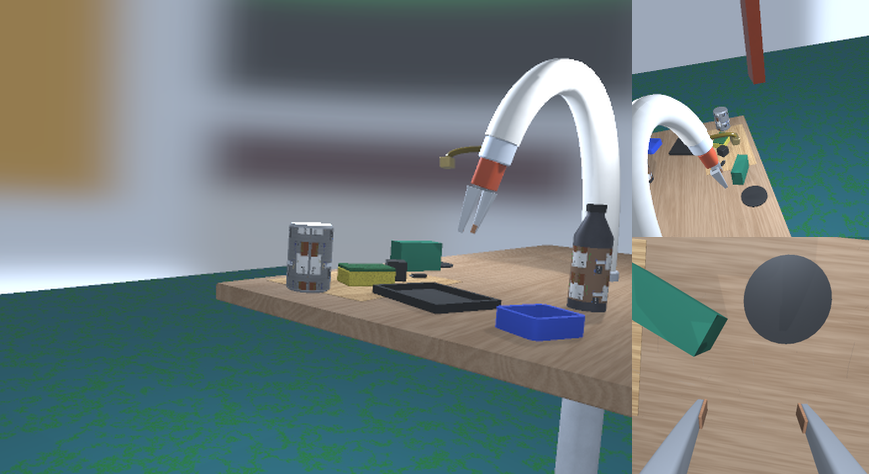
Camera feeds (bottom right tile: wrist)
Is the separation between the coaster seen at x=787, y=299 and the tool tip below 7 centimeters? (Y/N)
N
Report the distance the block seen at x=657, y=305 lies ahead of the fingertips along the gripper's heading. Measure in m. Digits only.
0.049
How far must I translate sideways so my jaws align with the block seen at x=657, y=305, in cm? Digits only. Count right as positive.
-8.1
